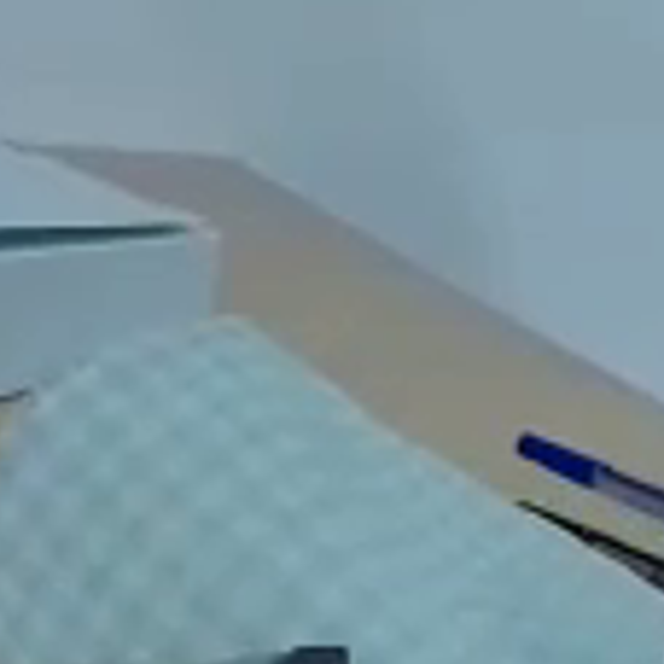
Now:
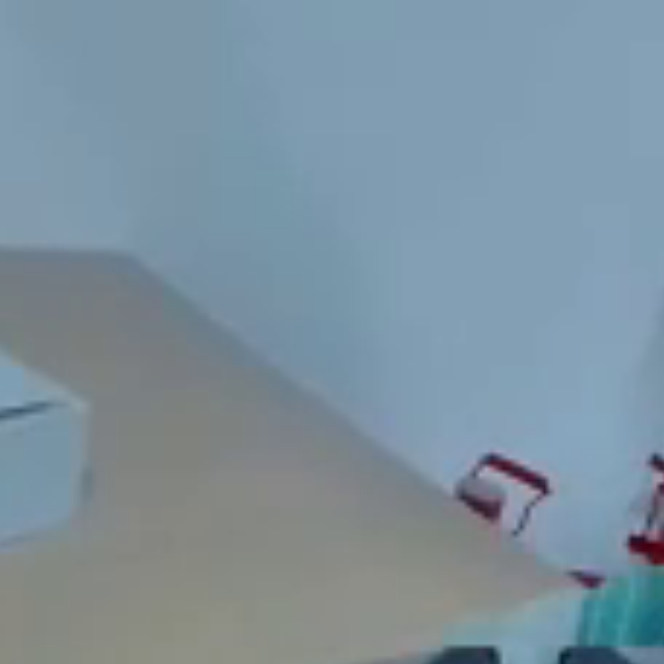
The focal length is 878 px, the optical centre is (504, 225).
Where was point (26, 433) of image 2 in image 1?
[157, 251]
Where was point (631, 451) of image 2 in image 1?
out of view
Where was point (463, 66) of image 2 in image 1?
out of view
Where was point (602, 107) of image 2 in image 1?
out of view
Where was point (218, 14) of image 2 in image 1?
out of view
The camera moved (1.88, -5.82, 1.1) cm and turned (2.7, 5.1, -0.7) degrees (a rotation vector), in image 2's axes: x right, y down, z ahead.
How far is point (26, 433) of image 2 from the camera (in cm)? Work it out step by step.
Same point in image 1: (157, 251)
Lens distortion: too large to triangulate
Depth by eye ≈ 32.4 cm
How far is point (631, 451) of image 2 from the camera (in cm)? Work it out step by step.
Same point in image 1: out of view, so can't triangulate
Depth by eye ≈ 152.1 cm
